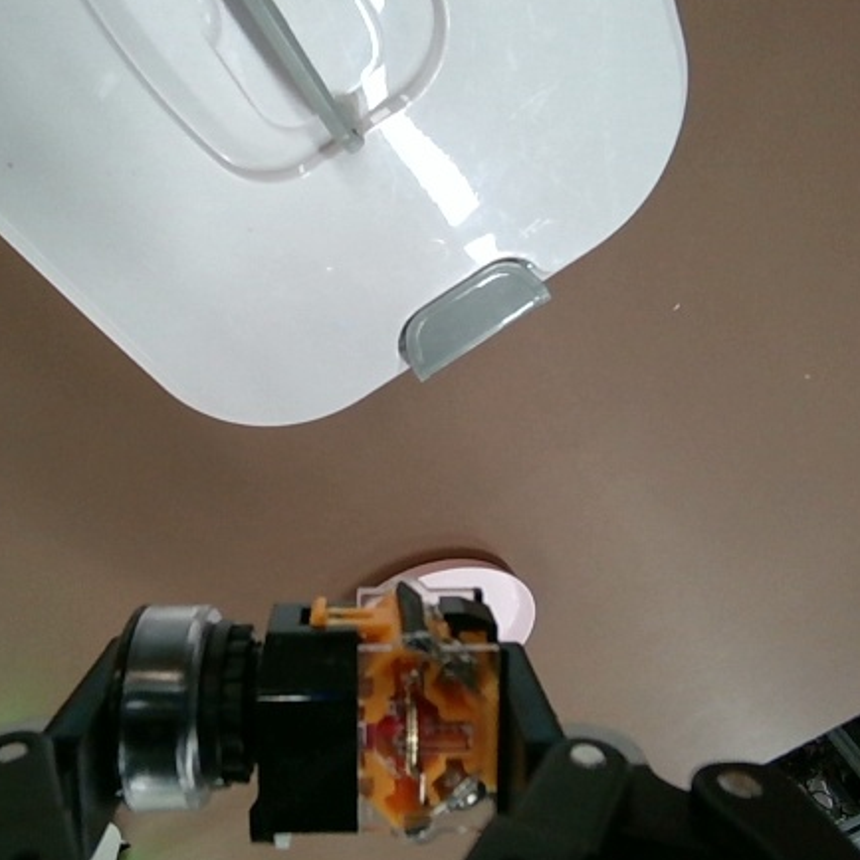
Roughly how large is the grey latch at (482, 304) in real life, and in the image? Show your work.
Actual span ≈ 6.1 cm
Endpoints: (405, 355), (533, 272)
Apparent span = √((533 - 405)² + (355 - 272)²) = 153 px
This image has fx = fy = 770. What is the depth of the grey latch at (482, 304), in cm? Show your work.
Distance from the camera = focal length × actual span / apparent span = 770 × 6.1 / 153 = 30.7 cm
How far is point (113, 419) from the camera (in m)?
0.483
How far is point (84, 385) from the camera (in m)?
0.463
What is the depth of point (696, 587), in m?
0.761
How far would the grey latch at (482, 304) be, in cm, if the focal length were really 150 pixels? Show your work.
Distance from the camera = focal length × actual span / apparent span = 150 × 6.1 / 153 = 6.0 cm
